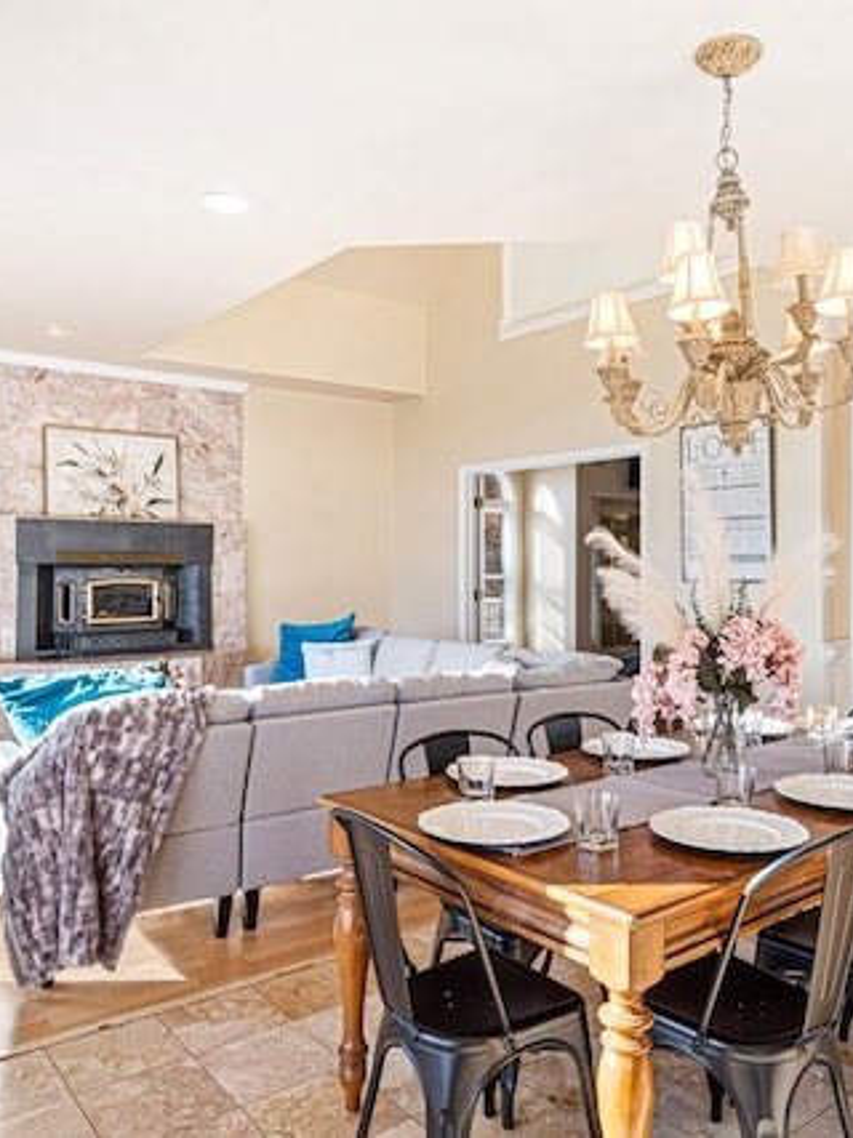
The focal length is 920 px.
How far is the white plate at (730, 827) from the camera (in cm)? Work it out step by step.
Endpoints: (648, 826), (809, 832)
True span ≈ 35.4 cm
Apparent span = √((809 − 648)² + (832 − 826)²) = 161 px
Distance from the camera = focal length × true span / apparent span = 920 × 35.4 / 161 = 202.3 cm
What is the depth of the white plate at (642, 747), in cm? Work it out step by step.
Endpoints: (583, 743), (690, 752)
True span ≈ 32.8 cm
Apparent span = √((690 − 583)² + (752 − 743)²) = 107 px
Distance from the camera = focal length × true span / apparent span = 920 × 32.8 / 107 = 282.0 cm
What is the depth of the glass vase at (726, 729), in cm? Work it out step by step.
Endpoints: (725, 692), (721, 771)
True span ≈ 20.7 cm
Apparent span = √((725 − 721)² + (771 − 692)²) = 79 px
Distance from the camera = focal length × true span / apparent span = 920 × 20.7 / 79 = 241.1 cm
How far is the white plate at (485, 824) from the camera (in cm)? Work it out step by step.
Endpoints: (417, 824), (571, 824)
True span ≈ 34.5 cm
Apparent span = 571 − 417 = 154 px
Distance from the camera = focal length × true span / apparent span = 920 × 34.5 / 154 = 206.1 cm
